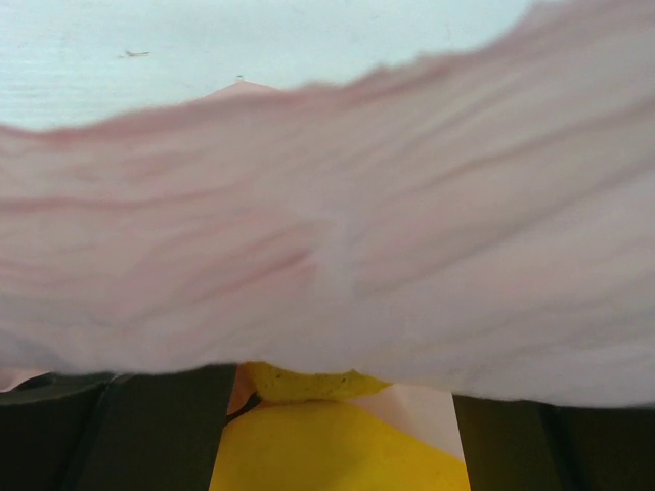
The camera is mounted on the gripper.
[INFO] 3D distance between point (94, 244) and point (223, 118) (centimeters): 8.2
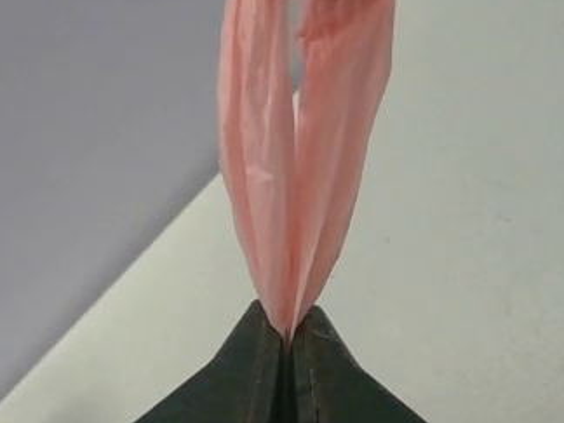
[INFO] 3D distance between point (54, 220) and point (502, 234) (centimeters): 42.3
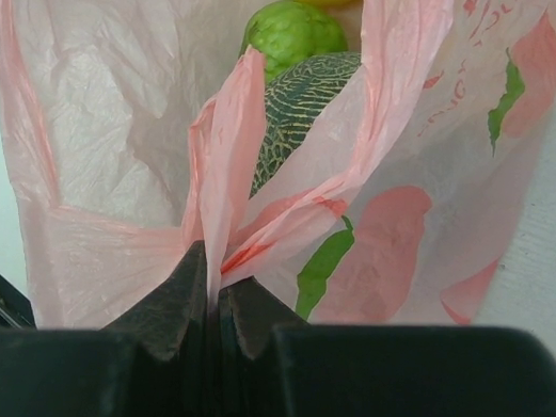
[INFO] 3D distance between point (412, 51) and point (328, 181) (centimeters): 4.2
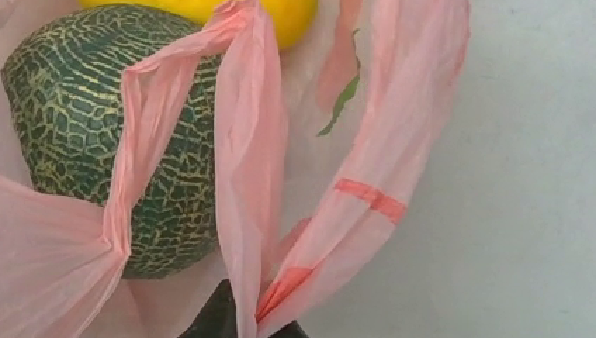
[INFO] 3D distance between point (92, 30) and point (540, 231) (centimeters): 24.2
